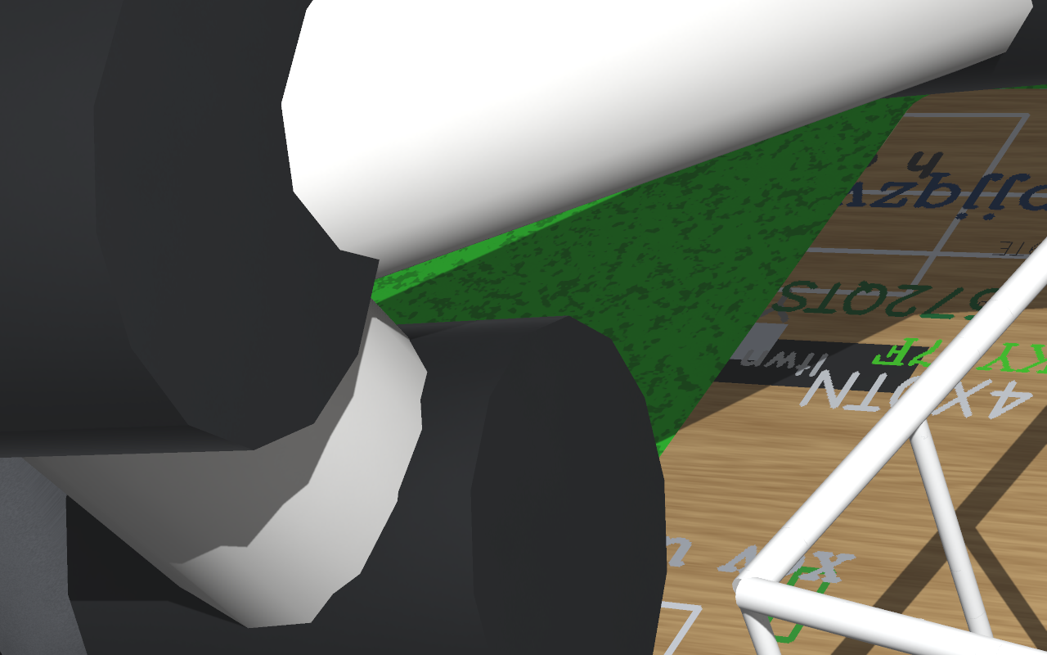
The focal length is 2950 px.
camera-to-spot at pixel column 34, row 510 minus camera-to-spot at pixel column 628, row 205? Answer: -9 inches
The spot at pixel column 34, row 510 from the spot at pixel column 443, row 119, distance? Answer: 14 inches
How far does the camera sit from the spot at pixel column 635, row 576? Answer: 29 inches
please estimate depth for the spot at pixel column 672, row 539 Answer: 38 inches
